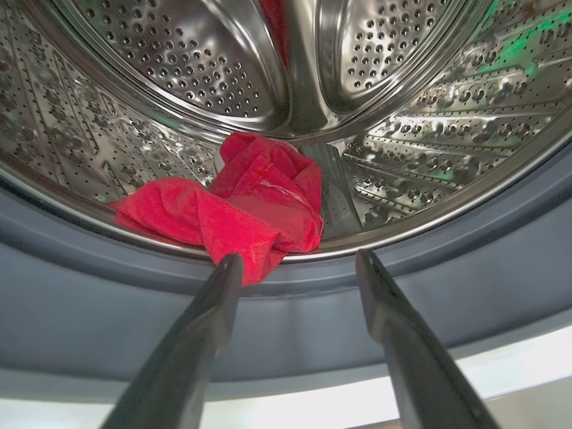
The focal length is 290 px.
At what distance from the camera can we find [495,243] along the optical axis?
6.31 inches

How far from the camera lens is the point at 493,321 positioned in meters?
0.147

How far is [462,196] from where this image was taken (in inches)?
7.39

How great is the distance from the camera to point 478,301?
156 mm

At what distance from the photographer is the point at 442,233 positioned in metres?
0.189

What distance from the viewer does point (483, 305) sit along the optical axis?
0.501 feet

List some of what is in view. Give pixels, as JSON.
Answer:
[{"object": "drum", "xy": [165, 59]}, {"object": "grey rubber ring", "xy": [46, 298]}]

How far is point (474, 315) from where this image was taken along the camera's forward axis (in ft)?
0.505
